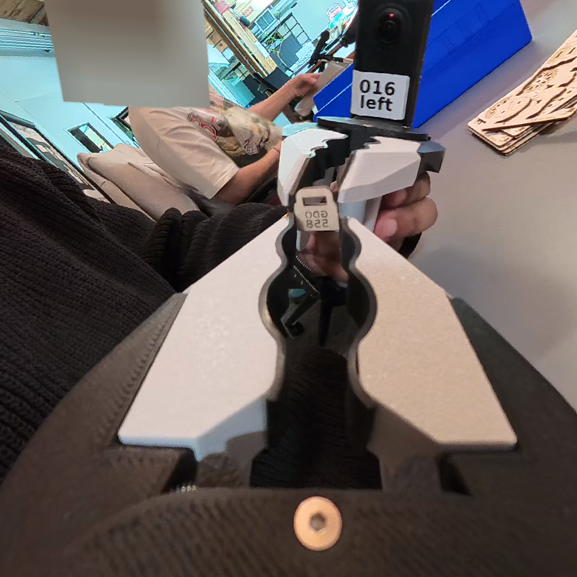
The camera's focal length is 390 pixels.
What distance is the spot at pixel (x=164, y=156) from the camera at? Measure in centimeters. 110.3
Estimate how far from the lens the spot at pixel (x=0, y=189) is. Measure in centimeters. 28.9
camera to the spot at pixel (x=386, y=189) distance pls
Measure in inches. 6.2
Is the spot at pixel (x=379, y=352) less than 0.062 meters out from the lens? No
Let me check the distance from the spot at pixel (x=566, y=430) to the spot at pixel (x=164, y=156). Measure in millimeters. 1180
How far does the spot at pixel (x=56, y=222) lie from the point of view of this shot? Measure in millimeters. 303
